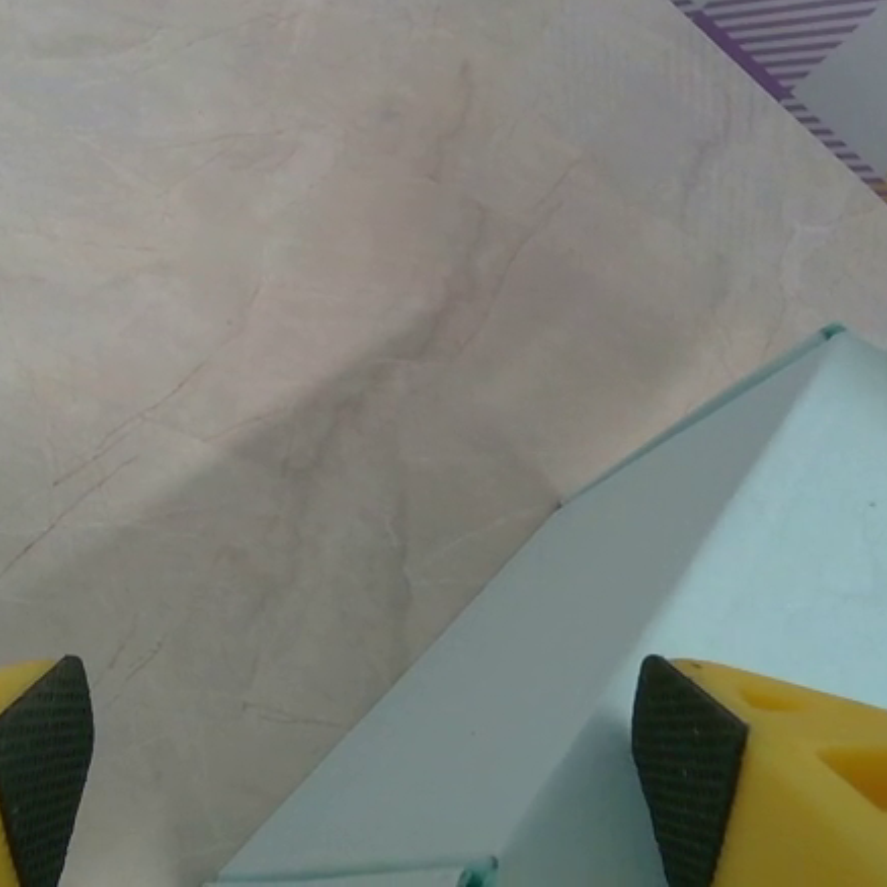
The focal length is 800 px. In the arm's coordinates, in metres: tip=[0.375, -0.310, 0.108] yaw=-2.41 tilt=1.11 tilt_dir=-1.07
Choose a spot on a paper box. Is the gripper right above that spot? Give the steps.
Paper box: at (772, 582)
Spot straight below the gripper: (174, 810)
Error right in the image ≈ 0.063 m
Error up in the image ≈ 0.020 m
Image right, in the arm's axes = (cos(yaw), sin(yaw)) = (cos(-2.41), sin(-2.41)) = (-0.744, -0.668)
Image up, in the arm's axes = (-sin(yaw), cos(yaw)) = (0.668, -0.744)
Move = error right * image right + error up * image up = 0.063 * (-0.744, -0.668) + 0.020 * (0.668, -0.744) = (-0.034, -0.057) m
Target = tip + move = (0.375, -0.310) + (-0.034, -0.057) = (0.341, -0.367) m
Length of the move = sqrt((-0.034)^2 + (-0.057)^2) = 0.066 m
Lined up (within 0.02 m)? 0.066 >= 0.02, so no
